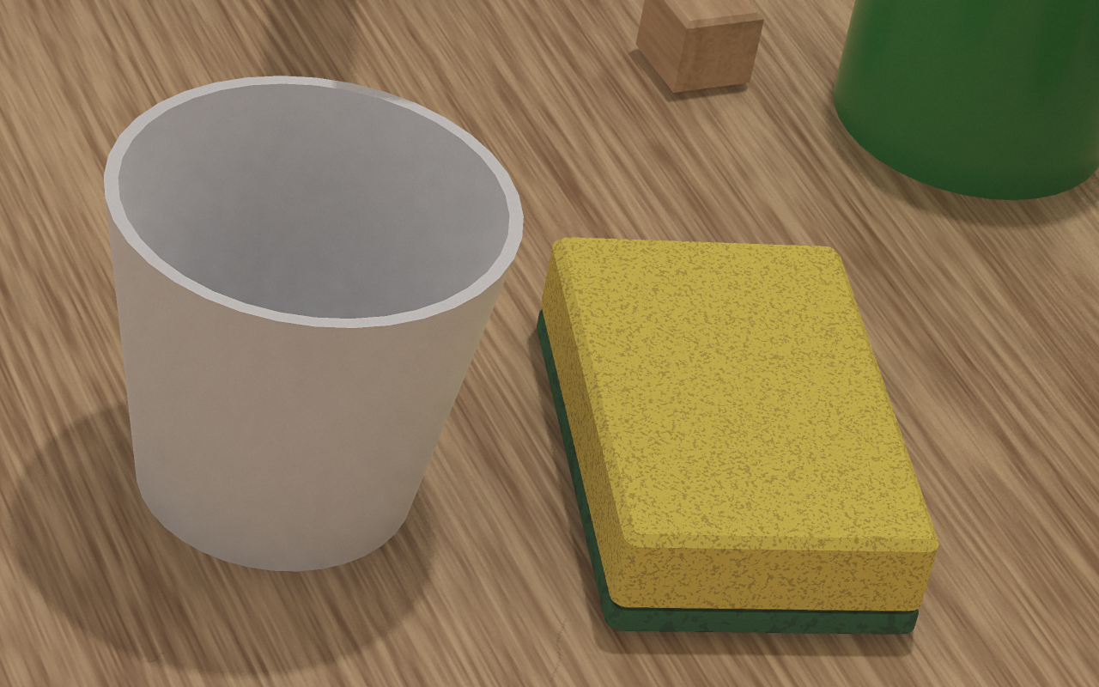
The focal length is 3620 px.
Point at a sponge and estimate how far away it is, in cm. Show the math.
Location: (731, 440)
Endpoints: (571, 473), (889, 399)
Size in the image = √((889 − 571)² + (473 − 399)²) = 326 px
True size ≈ 7.4 cm
Distance from the camera = focal length × true size / size in the image = 3620 × 7.4 / 326 = 82.2 cm
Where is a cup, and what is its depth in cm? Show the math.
Location: (309, 237)
Endpoints: (299, 76), (353, 560)
Size in the image = √((353 − 299)² + (560 − 76)²) = 487 px
True size ≈ 10.6 cm
Distance from the camera = focal length × true size / size in the image = 3620 × 10.6 / 487 = 78.8 cm
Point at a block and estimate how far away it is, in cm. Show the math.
Location: (700, 41)
Endpoints: (638, 46), (757, 46)
Size in the image = 757 − 638 = 119 px
True size ≈ 3.3 cm
Distance from the camera = focal length × true size / size in the image = 3620 × 3.3 / 119 = 100.4 cm
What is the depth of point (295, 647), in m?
0.77
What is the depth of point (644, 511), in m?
0.78
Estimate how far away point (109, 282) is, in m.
0.85
